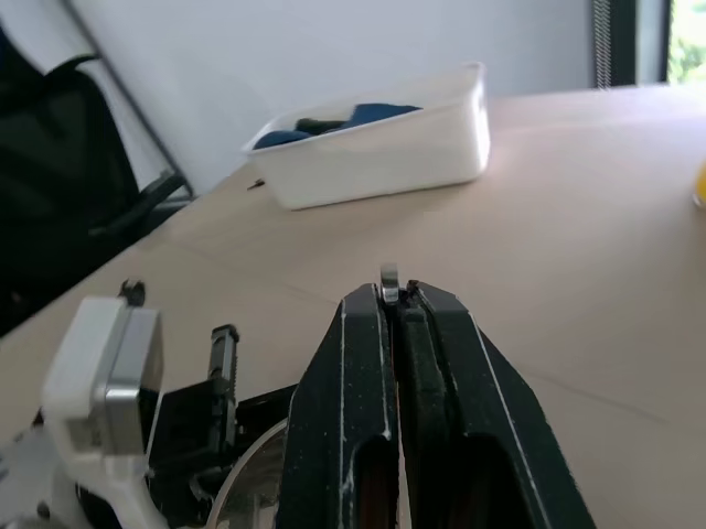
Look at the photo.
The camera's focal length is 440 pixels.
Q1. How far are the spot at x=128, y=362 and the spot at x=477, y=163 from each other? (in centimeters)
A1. 37.5 cm

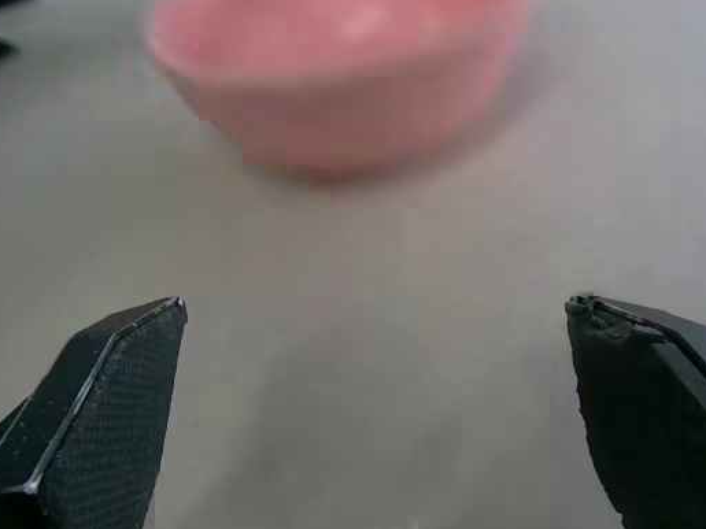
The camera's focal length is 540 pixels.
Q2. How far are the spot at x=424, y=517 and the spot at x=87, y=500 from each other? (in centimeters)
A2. 6.4 cm

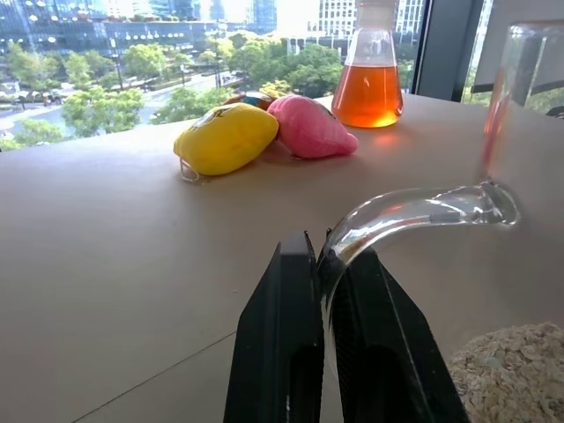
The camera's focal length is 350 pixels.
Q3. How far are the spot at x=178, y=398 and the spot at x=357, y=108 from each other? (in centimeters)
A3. 41.1 cm

